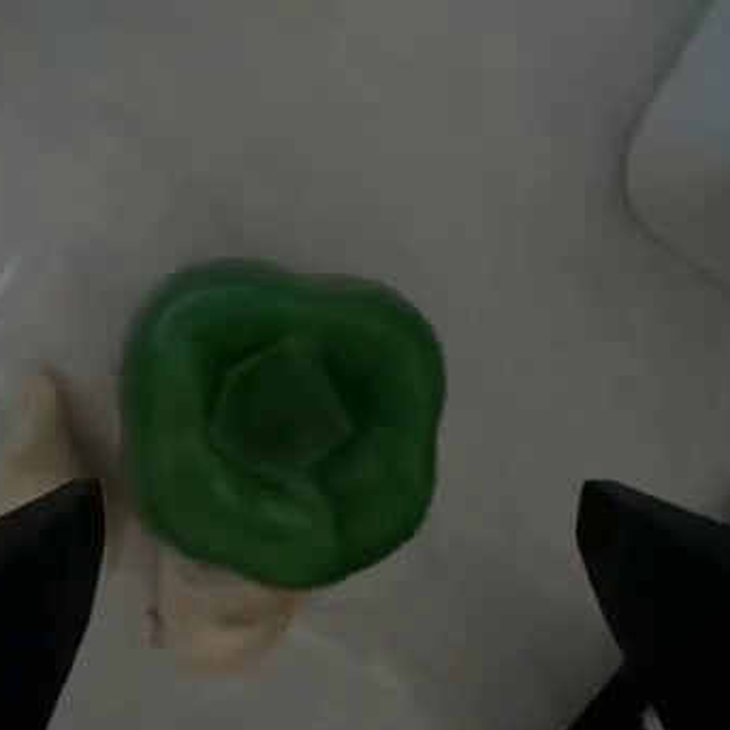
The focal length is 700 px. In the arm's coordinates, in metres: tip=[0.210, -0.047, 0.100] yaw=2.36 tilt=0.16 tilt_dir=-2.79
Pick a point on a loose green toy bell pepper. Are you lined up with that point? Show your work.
Loose green toy bell pepper: pixel (282, 417)
Where the gripper would land: (329, 457)
Error right in the picture ≈ -0.009 m
Error up in the picture ≈ 0.008 m
Picture right, in the arm's axes = (cos(yaw), sin(yaw)) = (cos(2.36), sin(2.36)) = (-0.710, 0.704)
Picture up, in the arm's axes = (-sin(yaw), cos(yaw)) = (-0.704, -0.710)
Move = error right · picture right + error up · picture up = -0.009 · (-0.710, 0.704) + 0.008 · (-0.704, -0.710) = (0.001, -0.012) m
New position = tip + move = (0.210, -0.047) + (0.001, -0.012) = (0.211, -0.059) m
Length of the move = √(0.001² + (-0.012)²) = 0.012 m
Lined up (within 0.02 m)? 0.012 < 0.02, so yes
